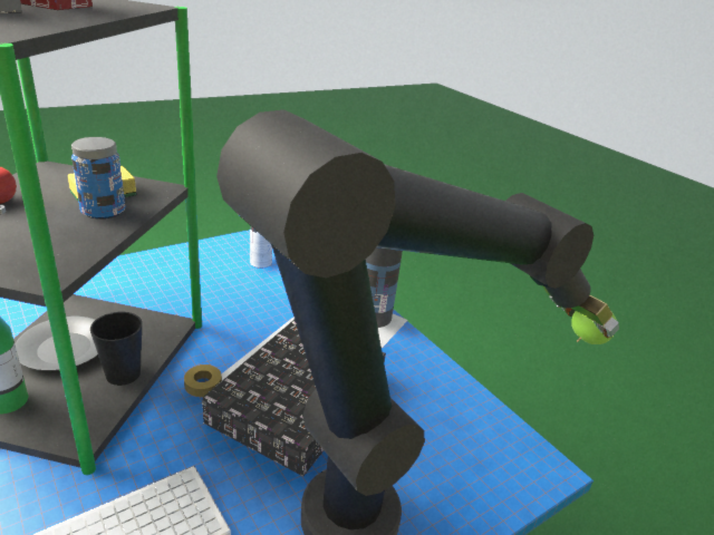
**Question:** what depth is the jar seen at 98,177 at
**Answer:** 84.9 cm

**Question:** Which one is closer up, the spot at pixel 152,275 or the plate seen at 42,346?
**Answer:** the plate seen at 42,346

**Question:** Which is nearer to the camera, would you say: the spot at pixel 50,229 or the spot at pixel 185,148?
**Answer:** the spot at pixel 50,229

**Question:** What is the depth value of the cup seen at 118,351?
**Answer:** 94.6 cm

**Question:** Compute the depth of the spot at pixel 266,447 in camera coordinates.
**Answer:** 90.2 cm

